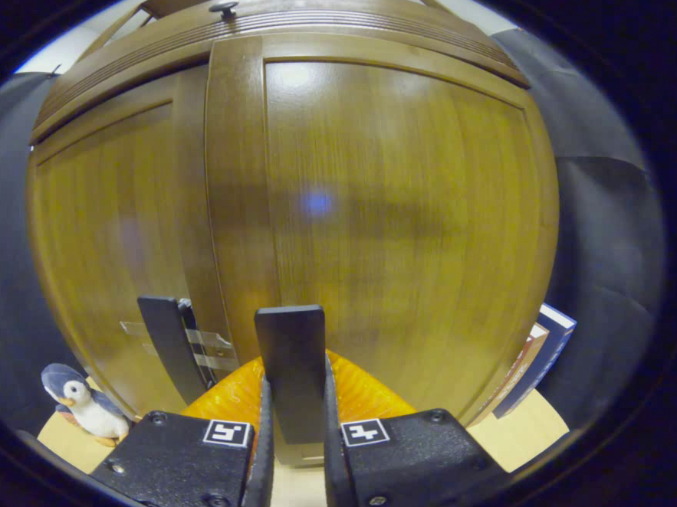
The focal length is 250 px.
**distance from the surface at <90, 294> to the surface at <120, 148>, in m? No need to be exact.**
0.16 m

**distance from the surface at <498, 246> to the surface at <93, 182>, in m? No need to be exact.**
0.32 m

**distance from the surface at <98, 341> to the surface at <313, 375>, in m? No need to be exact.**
0.25 m

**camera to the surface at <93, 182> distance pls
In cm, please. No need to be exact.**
11 cm

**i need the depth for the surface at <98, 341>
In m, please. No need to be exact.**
0.15 m

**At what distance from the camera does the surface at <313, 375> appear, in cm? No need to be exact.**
11 cm

